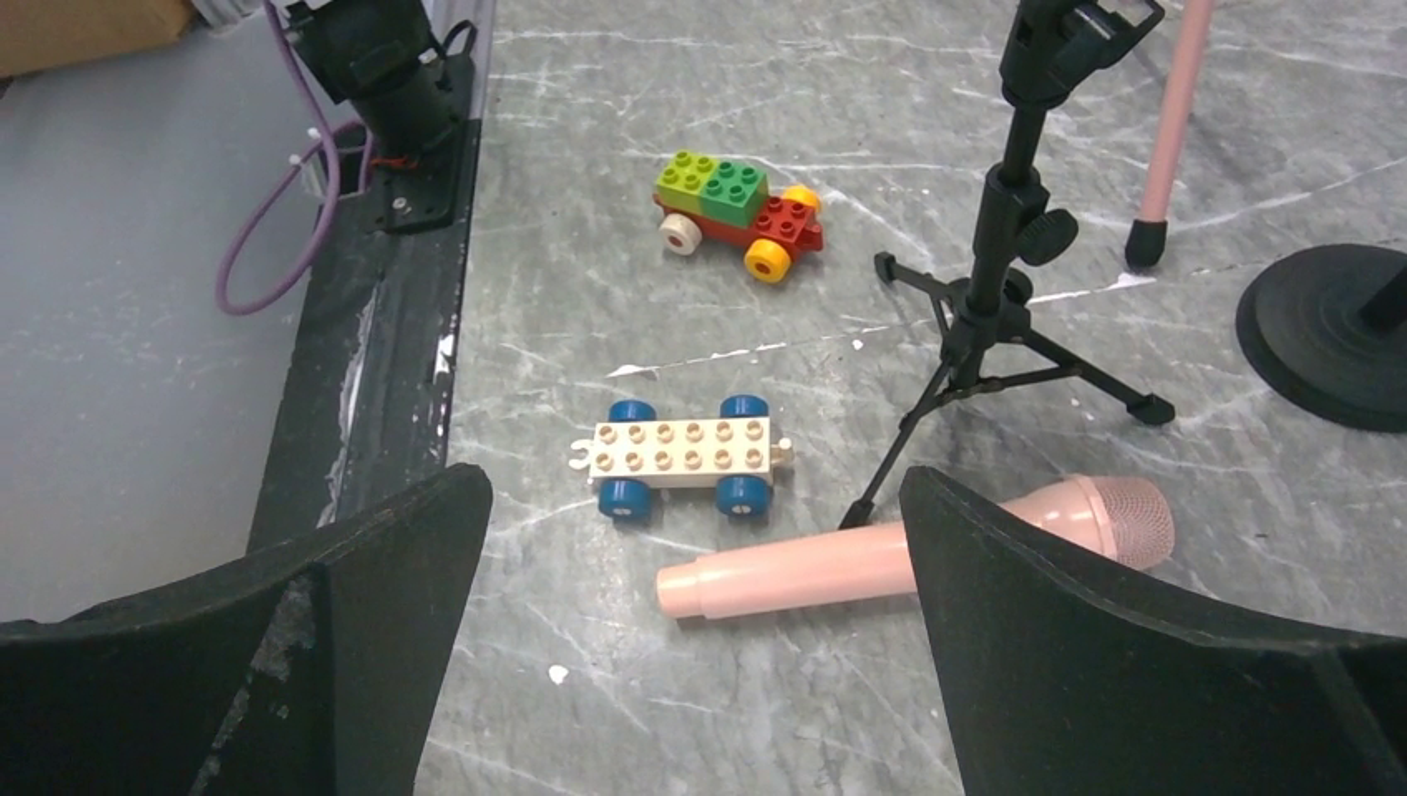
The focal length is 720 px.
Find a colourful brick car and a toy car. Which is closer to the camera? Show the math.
Colourful brick car: pixel (715, 199), depth ≈ 44.0 cm
Toy car: pixel (647, 451), depth ≈ 38.3 cm
Compare the depths: 38.3 < 44.0
Closer: toy car
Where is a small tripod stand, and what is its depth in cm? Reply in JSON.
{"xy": [1072, 40], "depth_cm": 19.5}
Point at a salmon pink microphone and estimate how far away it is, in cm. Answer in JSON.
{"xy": [1105, 513], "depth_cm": 30.9}
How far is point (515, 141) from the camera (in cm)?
57.4
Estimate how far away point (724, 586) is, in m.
0.341
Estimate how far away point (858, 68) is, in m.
0.547
